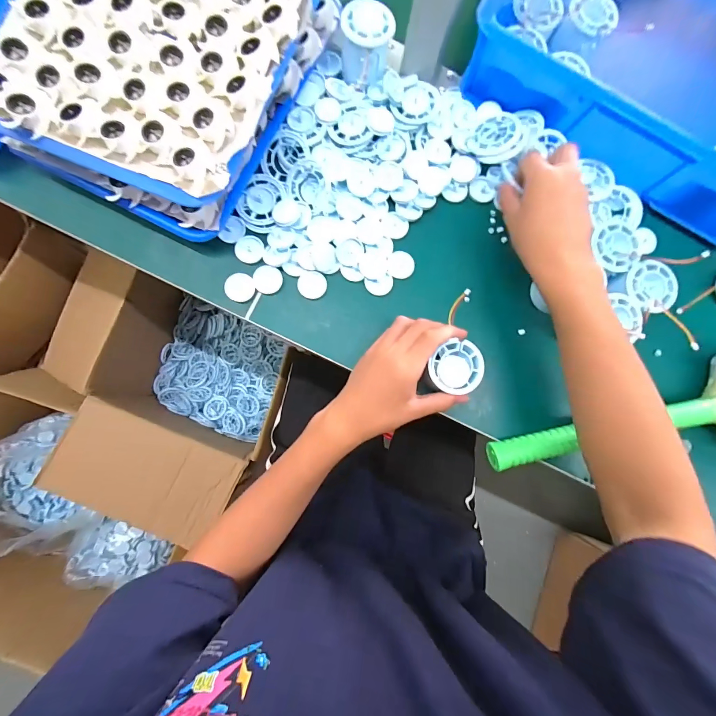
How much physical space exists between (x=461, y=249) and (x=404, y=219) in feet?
0.25

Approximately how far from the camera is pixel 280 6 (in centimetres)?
32.9

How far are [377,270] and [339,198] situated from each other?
91mm

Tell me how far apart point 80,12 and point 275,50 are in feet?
0.61

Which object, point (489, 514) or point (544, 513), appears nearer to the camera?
point (489, 514)

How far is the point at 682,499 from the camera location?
0.859 feet

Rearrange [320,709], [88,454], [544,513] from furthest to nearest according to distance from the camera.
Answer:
[544,513] → [88,454] → [320,709]

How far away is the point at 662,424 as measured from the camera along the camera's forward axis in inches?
11.46

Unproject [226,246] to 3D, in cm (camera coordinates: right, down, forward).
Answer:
(-14.7, -12.5, 38.7)

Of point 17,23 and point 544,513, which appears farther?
point 544,513

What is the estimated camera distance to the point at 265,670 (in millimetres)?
251

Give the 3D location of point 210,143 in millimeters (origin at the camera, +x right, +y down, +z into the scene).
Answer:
(-141, -205, 330)

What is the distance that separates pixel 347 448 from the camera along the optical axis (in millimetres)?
345

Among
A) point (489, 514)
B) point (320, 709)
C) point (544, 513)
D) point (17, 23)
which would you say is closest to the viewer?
point (320, 709)

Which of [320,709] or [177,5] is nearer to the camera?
[320,709]

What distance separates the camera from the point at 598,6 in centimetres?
38.5

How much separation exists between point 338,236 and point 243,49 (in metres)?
0.19

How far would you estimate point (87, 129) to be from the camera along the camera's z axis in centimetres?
32.0

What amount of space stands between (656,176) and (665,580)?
41.2 cm

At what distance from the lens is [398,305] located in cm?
40.1

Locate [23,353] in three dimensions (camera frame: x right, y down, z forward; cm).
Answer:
(-79.6, -1.1, 82.0)

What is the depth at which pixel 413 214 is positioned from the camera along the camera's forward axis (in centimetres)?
40.1

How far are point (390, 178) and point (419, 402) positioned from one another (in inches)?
10.08
